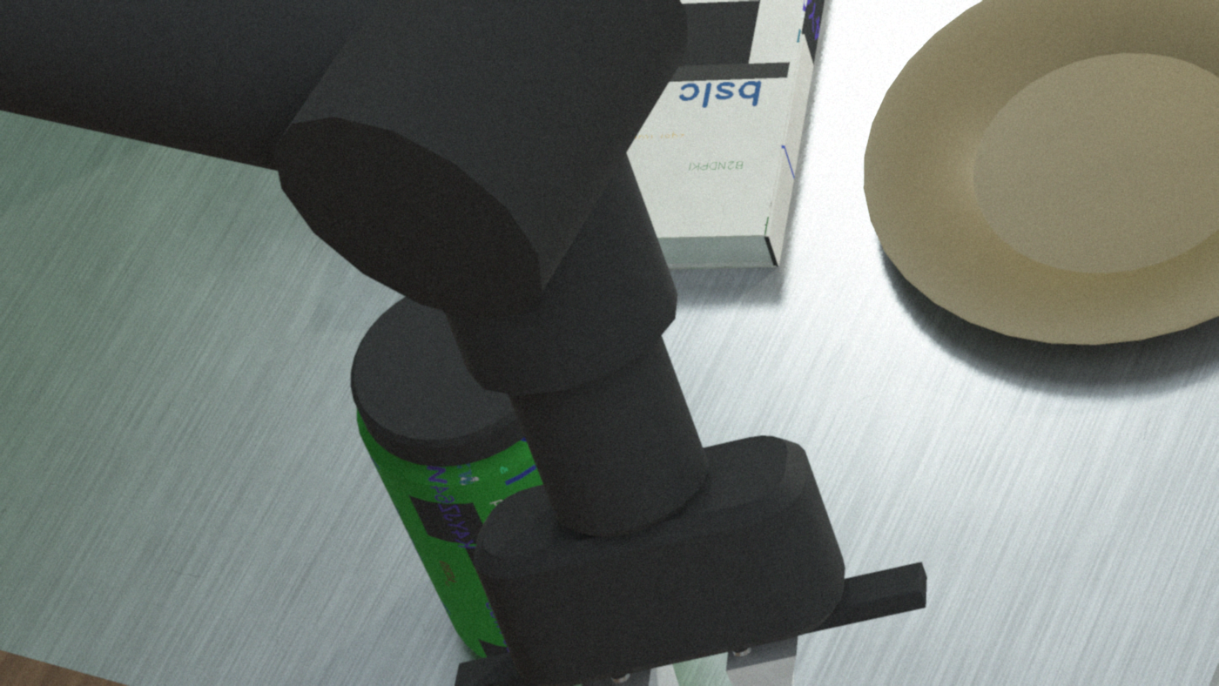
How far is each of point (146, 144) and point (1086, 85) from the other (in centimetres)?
40.2

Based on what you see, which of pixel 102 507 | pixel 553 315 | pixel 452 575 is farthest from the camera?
pixel 102 507

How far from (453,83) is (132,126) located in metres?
0.102

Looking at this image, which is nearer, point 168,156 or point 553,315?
point 553,315

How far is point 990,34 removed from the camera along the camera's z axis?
1.544 meters

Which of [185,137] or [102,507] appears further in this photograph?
[102,507]

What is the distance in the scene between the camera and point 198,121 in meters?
0.966

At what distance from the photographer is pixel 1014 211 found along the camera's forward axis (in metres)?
1.496

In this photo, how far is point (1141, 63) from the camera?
1.527 meters

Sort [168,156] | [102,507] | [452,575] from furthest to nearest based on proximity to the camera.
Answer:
[168,156] → [102,507] → [452,575]

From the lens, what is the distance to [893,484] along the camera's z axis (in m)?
1.435

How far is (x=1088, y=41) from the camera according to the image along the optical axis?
1.537 m

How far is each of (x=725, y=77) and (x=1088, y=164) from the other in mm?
154

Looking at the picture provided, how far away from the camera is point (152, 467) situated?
1527 mm

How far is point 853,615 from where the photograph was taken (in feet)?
3.356

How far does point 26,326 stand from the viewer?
1590 millimetres

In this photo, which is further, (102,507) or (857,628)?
(102,507)

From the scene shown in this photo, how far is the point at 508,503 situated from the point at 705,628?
0.065 metres

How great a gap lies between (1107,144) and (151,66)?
2.049ft

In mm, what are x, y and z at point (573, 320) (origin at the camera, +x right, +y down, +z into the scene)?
(-9, -6, 962)

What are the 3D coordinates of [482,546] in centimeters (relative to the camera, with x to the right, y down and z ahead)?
(-3.4, 5.4, 102.2)

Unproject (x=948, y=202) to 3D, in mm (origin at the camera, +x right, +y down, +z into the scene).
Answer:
(132, -55, 1501)

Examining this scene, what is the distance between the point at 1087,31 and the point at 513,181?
0.661 meters
